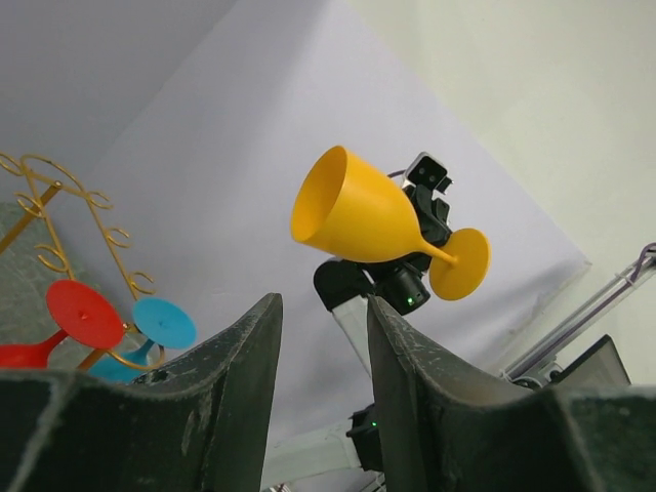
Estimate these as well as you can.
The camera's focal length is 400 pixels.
Question: What depth does the camera see the spot at pixel [125, 288] at in cm? Answer in a sentence.
Answer: The spot at pixel [125, 288] sits about 99.5 centimetres away.

Question: delta depth the spot at pixel [212, 145] vs the spot at pixel [575, 373] in cm? Tell me briefly.
Answer: 28.7 centimetres, approximately.

Question: Is the spot at pixel [362, 407] at a shallower depth than the spot at pixel [336, 208]? Reply YES or NO.
Answer: NO.

Question: the depth at the spot at pixel [560, 319] in cm? Tell me briefly.
Answer: Looks like 89.5 centimetres.

